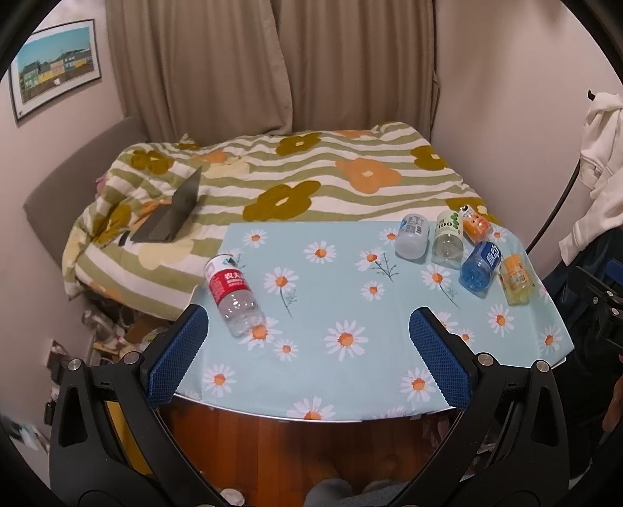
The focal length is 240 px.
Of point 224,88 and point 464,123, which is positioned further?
point 224,88

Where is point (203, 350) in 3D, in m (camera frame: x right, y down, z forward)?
(-0.167, 0.175, 0.322)

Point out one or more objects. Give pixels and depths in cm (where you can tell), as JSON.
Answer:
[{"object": "flowered striped quilt", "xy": [312, 183], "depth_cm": 92.8}, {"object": "yellow bottle", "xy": [515, 279]}, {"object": "red-label clear bottle", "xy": [232, 288]}, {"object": "open laptop", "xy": [175, 214], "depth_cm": 76.3}, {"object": "blue bottle", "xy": [479, 266], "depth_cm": 33.4}, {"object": "orange bottle", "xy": [476, 226], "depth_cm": 41.9}]

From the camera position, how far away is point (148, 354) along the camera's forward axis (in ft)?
0.219

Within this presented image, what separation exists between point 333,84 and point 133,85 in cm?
141.3

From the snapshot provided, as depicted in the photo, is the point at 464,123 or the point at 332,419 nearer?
the point at 332,419

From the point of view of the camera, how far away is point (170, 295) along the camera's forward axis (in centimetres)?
71.4

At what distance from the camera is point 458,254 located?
0.386 m

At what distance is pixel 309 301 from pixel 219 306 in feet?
0.474

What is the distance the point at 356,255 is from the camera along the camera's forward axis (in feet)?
1.485

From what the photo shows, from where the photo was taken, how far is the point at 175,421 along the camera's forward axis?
2.446 ft

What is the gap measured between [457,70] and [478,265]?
1.247 m

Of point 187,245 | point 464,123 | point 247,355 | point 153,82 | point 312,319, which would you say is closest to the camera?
point 247,355

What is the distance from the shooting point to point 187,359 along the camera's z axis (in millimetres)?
84

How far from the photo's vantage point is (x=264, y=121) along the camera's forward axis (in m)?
1.407

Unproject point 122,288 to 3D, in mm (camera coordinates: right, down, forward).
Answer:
(-726, 189, 709)

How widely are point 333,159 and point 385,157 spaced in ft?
0.928

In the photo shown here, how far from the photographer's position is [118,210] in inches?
34.12
